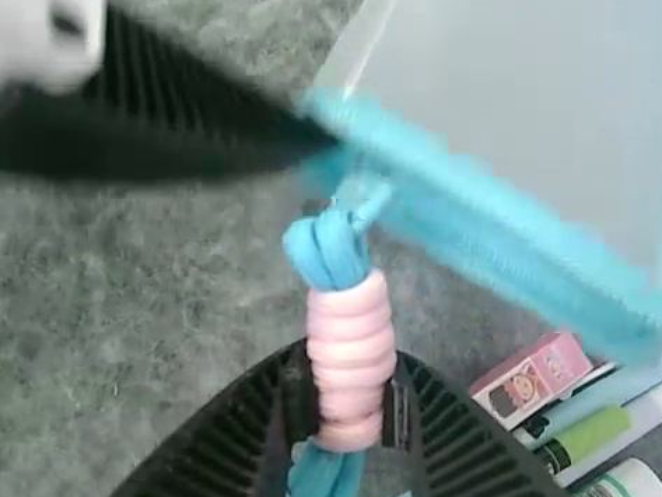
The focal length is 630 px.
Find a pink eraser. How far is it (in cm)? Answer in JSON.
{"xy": [532, 374], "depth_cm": 20.1}
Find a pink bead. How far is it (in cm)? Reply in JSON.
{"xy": [350, 357], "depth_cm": 12.3}
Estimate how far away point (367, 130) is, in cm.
14.6
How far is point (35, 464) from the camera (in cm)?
18.3
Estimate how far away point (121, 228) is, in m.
0.196
